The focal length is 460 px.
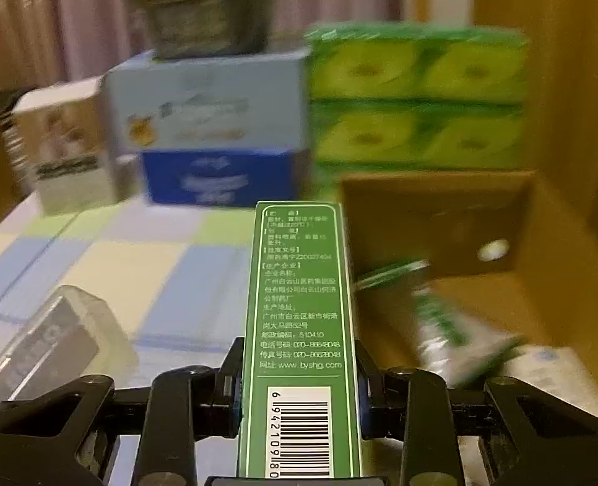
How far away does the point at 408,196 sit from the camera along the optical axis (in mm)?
449

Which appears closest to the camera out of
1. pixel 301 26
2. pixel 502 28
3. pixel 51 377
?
pixel 51 377

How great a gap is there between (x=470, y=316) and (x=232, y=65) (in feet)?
1.31

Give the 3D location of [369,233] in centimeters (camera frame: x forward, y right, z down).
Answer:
(47.6, 7.3, -1.0)

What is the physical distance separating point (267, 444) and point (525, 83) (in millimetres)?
523

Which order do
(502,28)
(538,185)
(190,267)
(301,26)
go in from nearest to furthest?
1. (538,185)
2. (190,267)
3. (502,28)
4. (301,26)

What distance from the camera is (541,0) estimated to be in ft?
1.97

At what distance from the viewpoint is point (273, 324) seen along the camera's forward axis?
0.12m

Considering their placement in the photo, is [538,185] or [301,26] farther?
[301,26]

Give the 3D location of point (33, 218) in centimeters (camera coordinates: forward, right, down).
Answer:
(66.3, -43.0, -3.9)

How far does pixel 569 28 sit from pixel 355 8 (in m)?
0.86

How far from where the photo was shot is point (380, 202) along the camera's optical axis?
0.46 m

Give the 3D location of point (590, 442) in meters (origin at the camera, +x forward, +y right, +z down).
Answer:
(0.060, 0.048, 0.033)

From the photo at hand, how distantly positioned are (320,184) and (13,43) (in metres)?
1.64

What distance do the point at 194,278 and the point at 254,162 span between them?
0.595 feet

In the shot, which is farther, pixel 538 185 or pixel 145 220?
pixel 145 220

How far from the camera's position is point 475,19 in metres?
0.64

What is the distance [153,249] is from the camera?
1.917ft

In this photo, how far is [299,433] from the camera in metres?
0.10

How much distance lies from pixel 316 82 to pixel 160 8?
0.22 meters

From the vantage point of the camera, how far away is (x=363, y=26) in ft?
1.67

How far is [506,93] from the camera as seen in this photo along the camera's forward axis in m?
0.49

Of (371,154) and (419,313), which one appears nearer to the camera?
(419,313)
